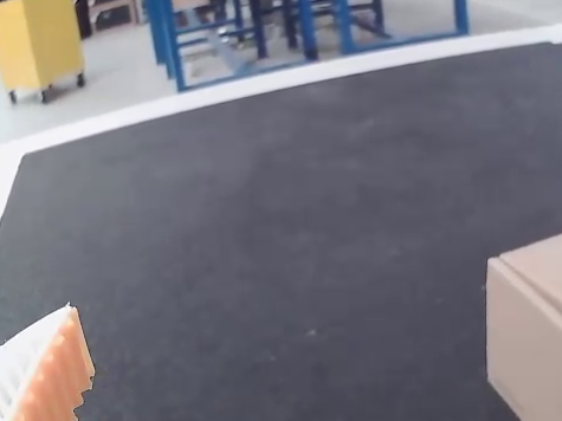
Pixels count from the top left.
How far back from the lens is the spot at pixel (497,10)? No need to be exact. Don't use digits.
Answer:
Four thousand nine hundred eighty-seven millimetres.
What depth would a depth sensor at the camera report for the spot at pixel (124,15)? No need to be exact. Don't use digits.
Answer:
Six thousand nine hundred eleven millimetres.
What depth would a depth sensor at the camera report for the spot at pixel (457,108)? No need to be exact. Don't use digits.
Answer:
Eight hundred two millimetres.
Work out how far the spot at pixel (36,349) is from the camera's viewpoint. No need to be exact. Don't use digits.
Answer:
One hundred thirteen millimetres.
Tell me the distance between the camera and the spot at pixel (308,111). No need to be exact. Don't use digits.
Answer:
Eight hundred sixty-seven millimetres.
Camera-to-spot at pixel (103,91) range? No need to be exact. Don't use digits.
Answer:
Four thousand four hundred twenty millimetres.
Report the point-to-point distance between the spot at pixel (36,349) and the spot at pixel (103,91). No need to be exact. Don't use digits.
Answer:
Four thousand five hundred sixty-four millimetres.
How far away from the viewer does the spot at pixel (44,198) sit? No need to be exact. Don't use digits.
Answer:
Seven hundred forty-two millimetres.
